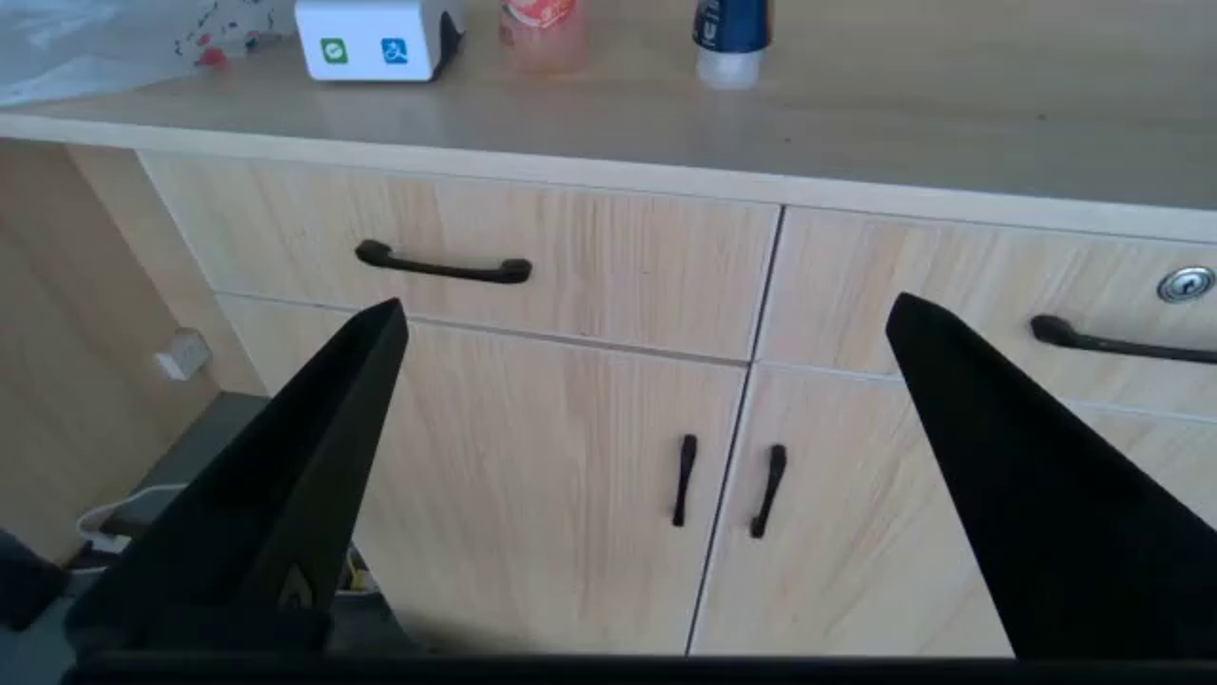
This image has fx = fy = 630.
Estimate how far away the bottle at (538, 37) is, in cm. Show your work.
Real size: about 6.3 cm
Edges: (501, 37), (586, 37)
Apparent size = 586 - 501 = 85 px
Distance from the camera = focal length * real size / apparent size = 630 * 6.3 / 85 = 46.7 cm
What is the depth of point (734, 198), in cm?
35.7
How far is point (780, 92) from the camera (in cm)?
44.4
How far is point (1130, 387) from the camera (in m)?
0.415
